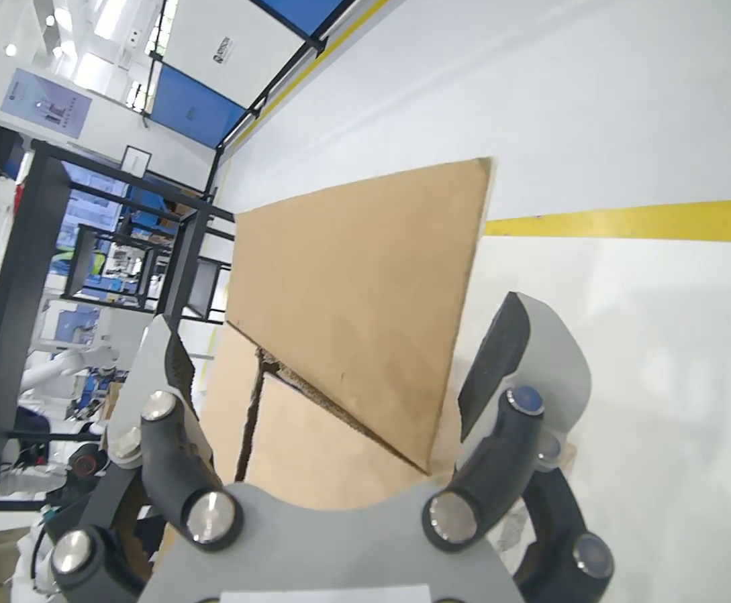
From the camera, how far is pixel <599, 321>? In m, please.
0.226 meters

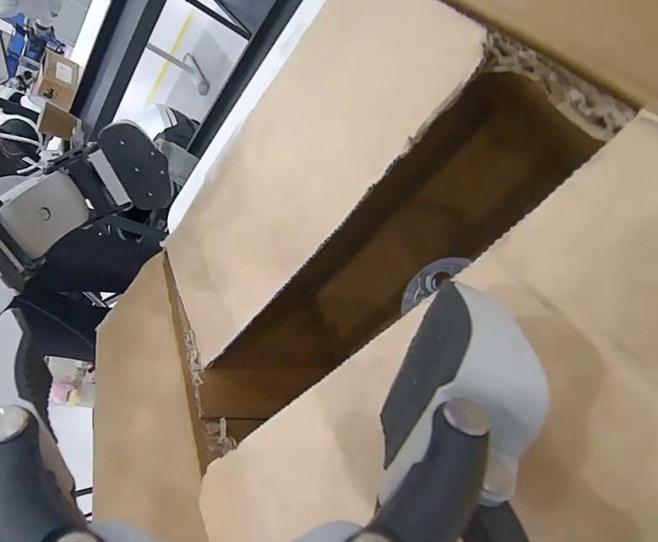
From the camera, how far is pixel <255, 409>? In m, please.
0.266 meters

